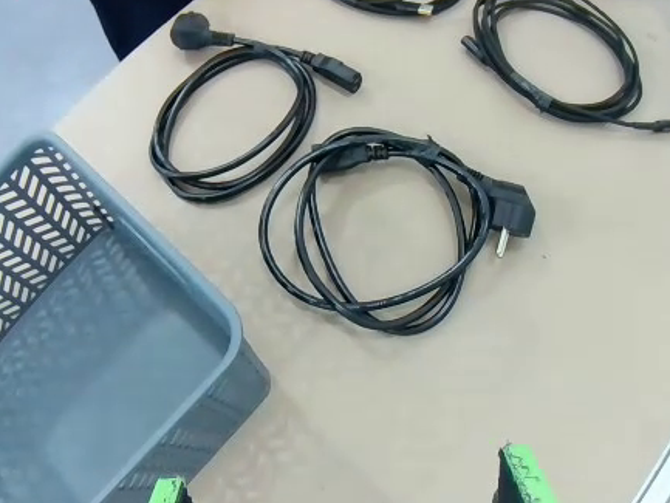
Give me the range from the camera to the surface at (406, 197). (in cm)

43.3 cm

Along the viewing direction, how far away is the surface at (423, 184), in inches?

17.2 in

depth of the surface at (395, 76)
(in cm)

48.1 cm

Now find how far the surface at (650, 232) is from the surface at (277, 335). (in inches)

12.1 in

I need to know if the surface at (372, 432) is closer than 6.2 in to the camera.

no

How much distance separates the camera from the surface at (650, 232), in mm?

404 mm

